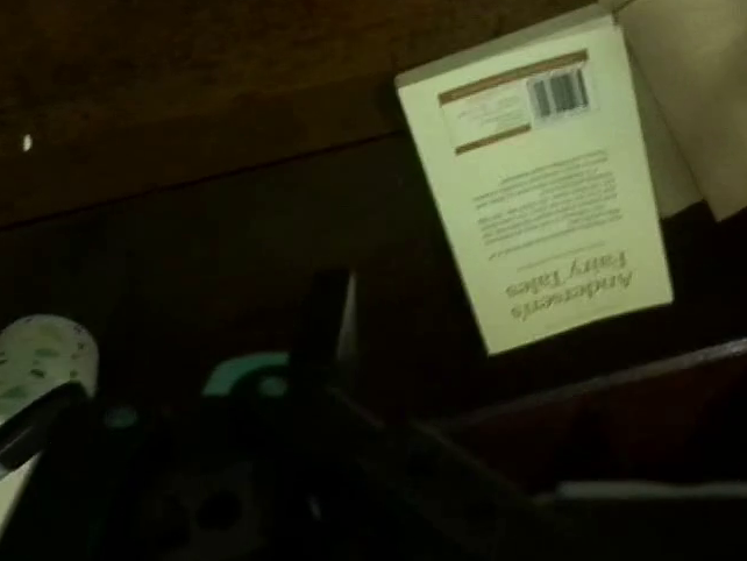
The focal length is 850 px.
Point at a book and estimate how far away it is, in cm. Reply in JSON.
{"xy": [519, 108], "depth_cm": 48.2}
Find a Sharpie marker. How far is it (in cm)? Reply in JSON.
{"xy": [7, 449], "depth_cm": 39.9}
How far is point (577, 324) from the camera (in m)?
0.558
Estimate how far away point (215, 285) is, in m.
0.525
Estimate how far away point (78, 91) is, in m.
0.465
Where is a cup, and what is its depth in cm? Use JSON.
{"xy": [43, 353], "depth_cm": 47.3}
